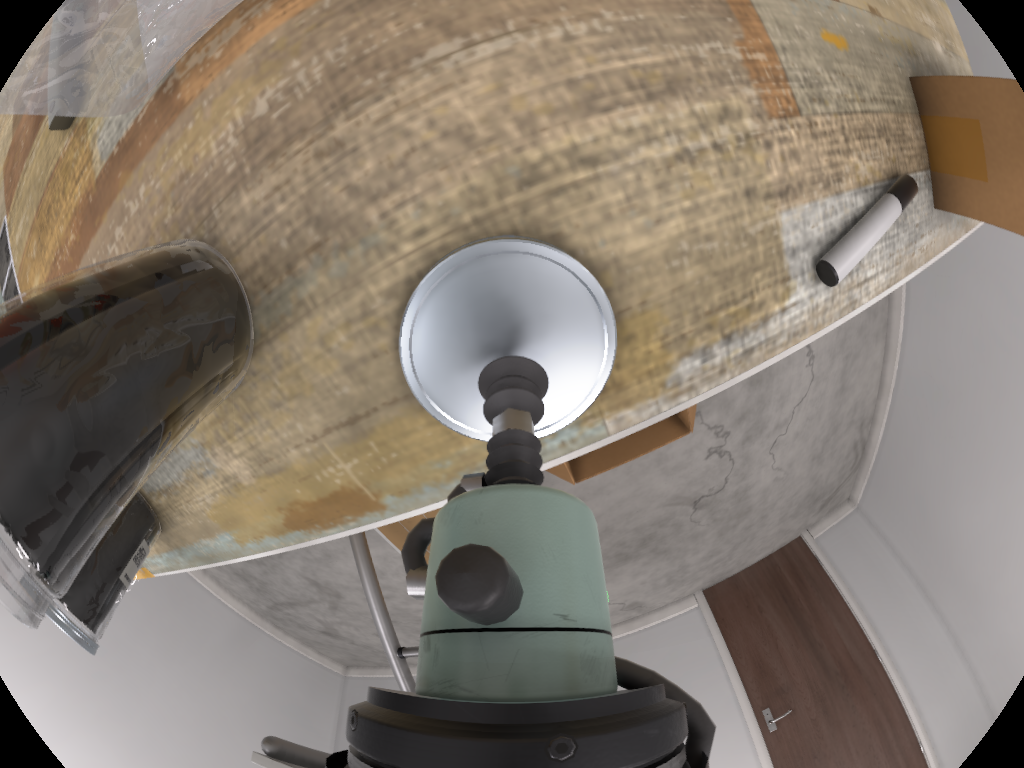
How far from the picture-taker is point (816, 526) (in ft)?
5.33

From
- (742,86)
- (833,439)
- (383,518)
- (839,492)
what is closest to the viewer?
(742,86)

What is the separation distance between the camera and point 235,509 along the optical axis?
193 millimetres

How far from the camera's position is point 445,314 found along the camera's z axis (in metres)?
0.13

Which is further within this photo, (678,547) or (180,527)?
(678,547)

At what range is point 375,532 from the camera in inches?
50.41

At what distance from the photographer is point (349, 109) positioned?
0.332ft

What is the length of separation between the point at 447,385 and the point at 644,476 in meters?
1.25

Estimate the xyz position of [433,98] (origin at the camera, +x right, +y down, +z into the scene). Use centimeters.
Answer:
(-3.0, -11.0, 10.3)

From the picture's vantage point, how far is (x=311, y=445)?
0.17 m

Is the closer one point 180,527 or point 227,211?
point 227,211

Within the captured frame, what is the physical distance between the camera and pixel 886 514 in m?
1.21

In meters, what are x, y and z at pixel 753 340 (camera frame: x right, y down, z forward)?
(0.130, -0.023, 0.160)

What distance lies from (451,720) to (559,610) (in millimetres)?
26

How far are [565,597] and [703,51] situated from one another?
0.673ft

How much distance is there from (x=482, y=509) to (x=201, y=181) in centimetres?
18.8

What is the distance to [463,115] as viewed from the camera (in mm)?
108

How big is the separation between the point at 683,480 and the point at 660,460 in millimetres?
185

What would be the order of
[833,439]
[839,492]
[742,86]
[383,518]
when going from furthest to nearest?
[839,492] → [833,439] → [383,518] → [742,86]

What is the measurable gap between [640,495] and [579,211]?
1338 millimetres

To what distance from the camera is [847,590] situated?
116.6 centimetres

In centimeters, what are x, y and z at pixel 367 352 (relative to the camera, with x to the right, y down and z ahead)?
(-6.5, -1.4, 15.0)

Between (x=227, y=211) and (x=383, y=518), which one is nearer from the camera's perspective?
(x=227, y=211)
